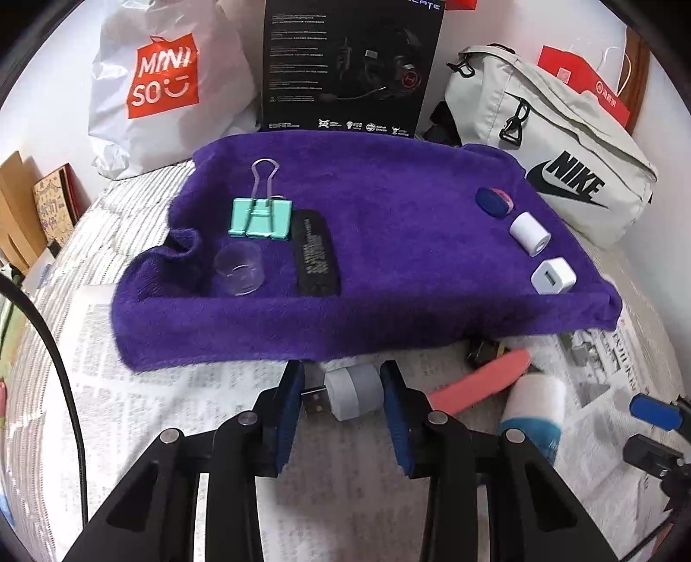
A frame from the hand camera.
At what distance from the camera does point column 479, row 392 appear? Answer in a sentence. In this image, the depth of point column 479, row 392 is roughly 111 mm.
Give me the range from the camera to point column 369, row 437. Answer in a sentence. The distance from the camera to point column 369, row 437 is 112 mm.
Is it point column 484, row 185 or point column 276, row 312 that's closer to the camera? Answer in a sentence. Between point column 276, row 312 and point column 484, row 185, the nearer to the camera turns out to be point column 276, row 312.
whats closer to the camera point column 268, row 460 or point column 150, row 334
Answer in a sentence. Out of point column 268, row 460 and point column 150, row 334, closest to the camera is point column 268, row 460.
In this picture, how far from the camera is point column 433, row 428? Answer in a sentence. The depth of point column 433, row 428 is 72 mm.
